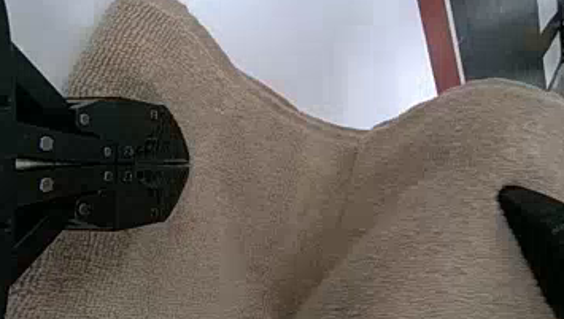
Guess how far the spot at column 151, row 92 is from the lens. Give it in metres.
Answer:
about 0.209 metres
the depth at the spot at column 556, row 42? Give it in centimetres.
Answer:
about 611.3 centimetres
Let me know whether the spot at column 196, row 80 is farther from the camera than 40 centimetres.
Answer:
no
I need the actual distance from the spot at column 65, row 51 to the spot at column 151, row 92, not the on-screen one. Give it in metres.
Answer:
about 0.046 metres
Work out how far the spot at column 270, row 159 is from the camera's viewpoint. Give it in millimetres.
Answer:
about 244 millimetres
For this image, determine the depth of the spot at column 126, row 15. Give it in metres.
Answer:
about 0.201 metres
